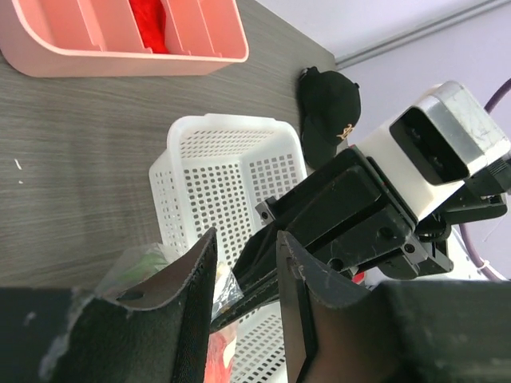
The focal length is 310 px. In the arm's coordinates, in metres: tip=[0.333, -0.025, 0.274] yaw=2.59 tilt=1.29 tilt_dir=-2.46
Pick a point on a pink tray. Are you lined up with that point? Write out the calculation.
Pink tray: pixel (89, 36)
Where the gripper would land if lowered vertically: (53, 254)
Error right in the picture ≈ -0.021 m, after correcting for the viewing angle (in raw pixels, the point is right of the landing spot)
Error up in the picture ≈ 0.206 m
Picture right, in the arm's axes = (cos(yaw), sin(yaw)) = (cos(2.59), sin(2.59)) = (-0.852, 0.524)
Picture up, in the arm's axes = (-sin(yaw), cos(yaw)) = (-0.524, -0.852)
Move = error right * picture right + error up * picture up = -0.021 * (-0.852, 0.524) + 0.206 * (-0.524, -0.852) = (-0.090, -0.187) m
New position = tip + move = (0.333, -0.025) + (-0.090, -0.187) = (0.243, -0.212) m
Length of the move = sqrt((-0.090)^2 + (-0.187)^2) = 0.208 m
Lined up (within 0.02 m)? 0.208 >= 0.02, so no
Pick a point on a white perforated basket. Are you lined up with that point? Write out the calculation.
White perforated basket: pixel (222, 163)
Where the gripper would land if lowered vertically: (53, 254)
Error right in the picture ≈ 0.224 m
Error up in the picture ≈ 0.157 m
Picture right, in the arm's axes = (cos(yaw), sin(yaw)) = (cos(2.59), sin(2.59)) = (-0.852, 0.524)
Picture up, in the arm's axes = (-sin(yaw), cos(yaw)) = (-0.524, -0.852)
Move = error right * picture right + error up * picture up = 0.224 * (-0.852, 0.524) + 0.157 * (-0.524, -0.852) = (-0.273, -0.016) m
New position = tip + move = (0.333, -0.025) + (-0.273, -0.016) = (0.060, -0.041) m
Length of the move = sqrt((-0.273)^2 + (-0.016)^2) = 0.273 m
Lined up (within 0.02 m)? 0.273 >= 0.02, so no
